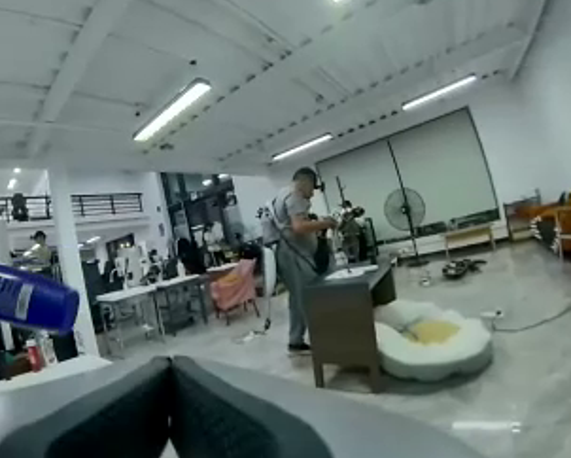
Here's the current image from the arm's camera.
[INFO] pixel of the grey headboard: Grey headboard not found.
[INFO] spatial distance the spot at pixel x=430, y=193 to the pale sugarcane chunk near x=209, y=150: No pale sugarcane chunk visible.
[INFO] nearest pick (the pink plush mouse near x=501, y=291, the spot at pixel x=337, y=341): Not in frame.
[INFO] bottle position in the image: x=4, y=292
